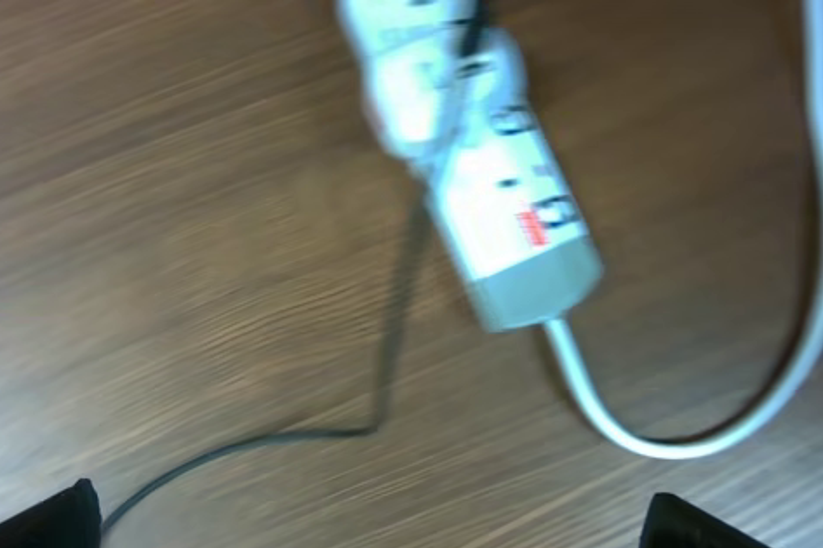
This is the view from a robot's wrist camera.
**Question:** How far away along the pointing direction is the power strip located at (491, 192) from the gripper fingertips?
**Answer:** roughly 21.7 centimeters

**Question:** left/right distance from the fingertips to the power strip located at (491, 192)
**Answer:** right: 6.0 centimeters

